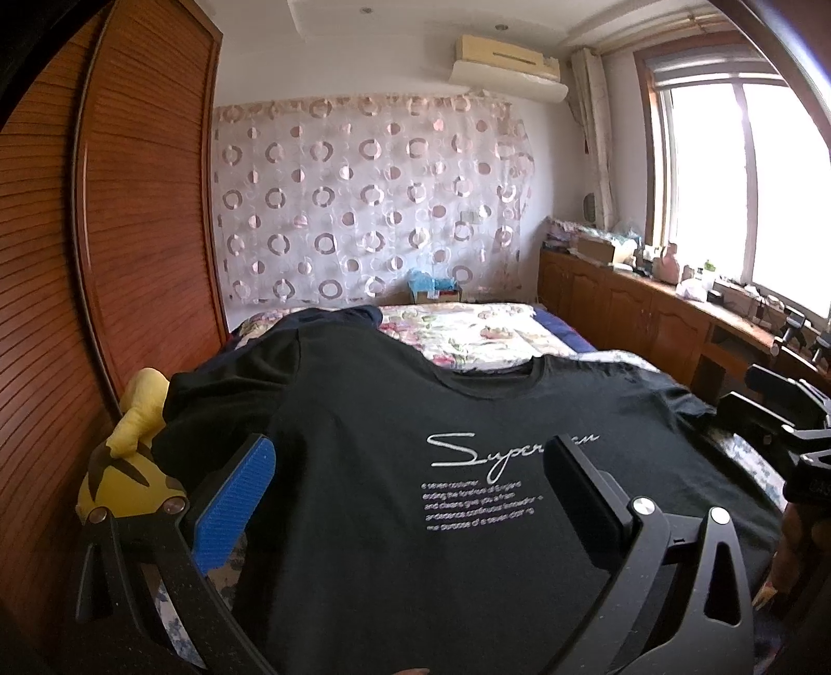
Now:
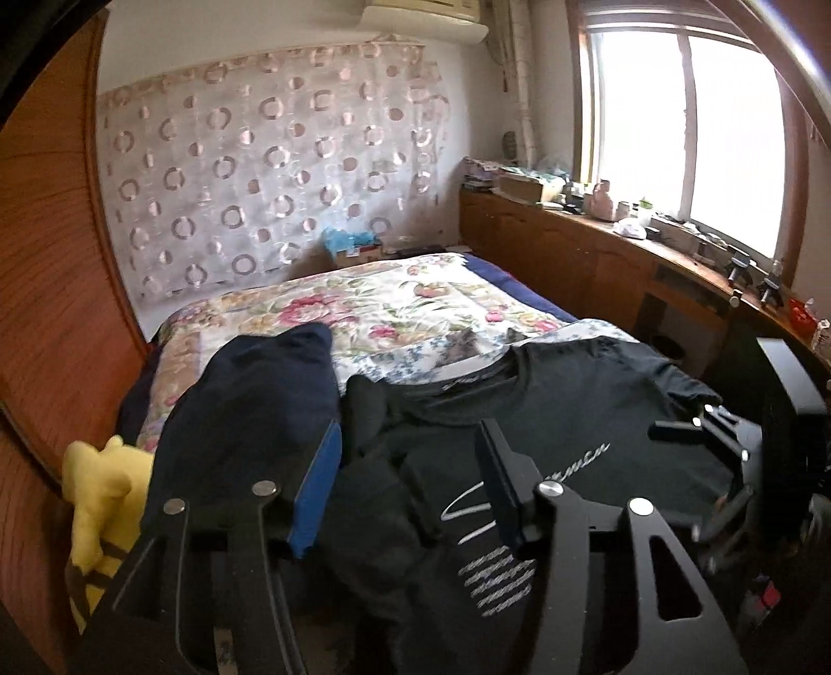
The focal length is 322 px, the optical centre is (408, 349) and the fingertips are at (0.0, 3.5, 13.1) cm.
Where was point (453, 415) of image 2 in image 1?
[462, 387]
